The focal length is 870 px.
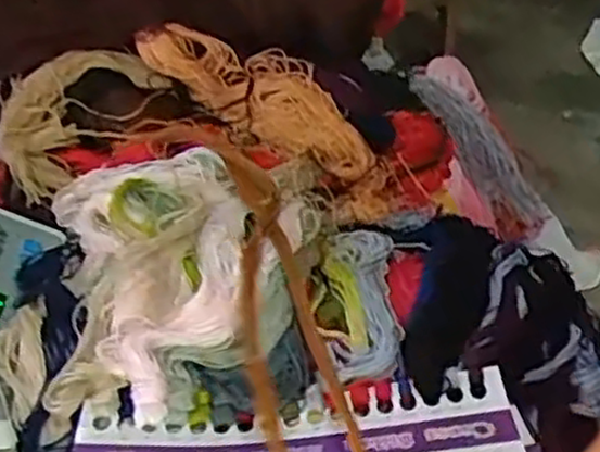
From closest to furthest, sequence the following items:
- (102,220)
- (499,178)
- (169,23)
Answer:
1. (102,220)
2. (169,23)
3. (499,178)

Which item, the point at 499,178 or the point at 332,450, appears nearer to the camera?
the point at 332,450

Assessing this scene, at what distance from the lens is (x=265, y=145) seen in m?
0.702

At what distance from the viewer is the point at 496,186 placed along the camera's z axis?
1.595 metres

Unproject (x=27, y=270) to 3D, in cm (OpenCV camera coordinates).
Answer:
(-19.2, 3.1, 62.0)

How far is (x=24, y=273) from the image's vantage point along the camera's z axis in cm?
62.0

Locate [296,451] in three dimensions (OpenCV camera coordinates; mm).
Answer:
(-2, 123, 473)

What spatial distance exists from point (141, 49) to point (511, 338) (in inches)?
14.53

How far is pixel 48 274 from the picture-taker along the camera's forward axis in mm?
626

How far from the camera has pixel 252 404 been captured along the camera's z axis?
49.9 centimetres

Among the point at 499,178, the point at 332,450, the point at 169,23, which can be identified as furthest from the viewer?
the point at 499,178

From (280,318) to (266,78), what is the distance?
25.4 centimetres

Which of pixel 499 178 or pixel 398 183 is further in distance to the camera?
pixel 499 178

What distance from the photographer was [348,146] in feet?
2.338

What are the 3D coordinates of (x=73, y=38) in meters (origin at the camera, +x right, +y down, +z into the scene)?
(-0.178, -0.147, 0.691)

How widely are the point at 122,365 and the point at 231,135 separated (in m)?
0.239

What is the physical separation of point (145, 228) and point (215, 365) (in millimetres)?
118

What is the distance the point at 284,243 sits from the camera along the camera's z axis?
22.40 inches

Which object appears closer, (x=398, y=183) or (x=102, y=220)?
(x=102, y=220)

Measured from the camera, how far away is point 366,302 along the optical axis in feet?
1.771

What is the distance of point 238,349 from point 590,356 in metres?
0.231

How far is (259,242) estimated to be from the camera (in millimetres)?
563

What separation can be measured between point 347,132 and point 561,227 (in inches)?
42.31
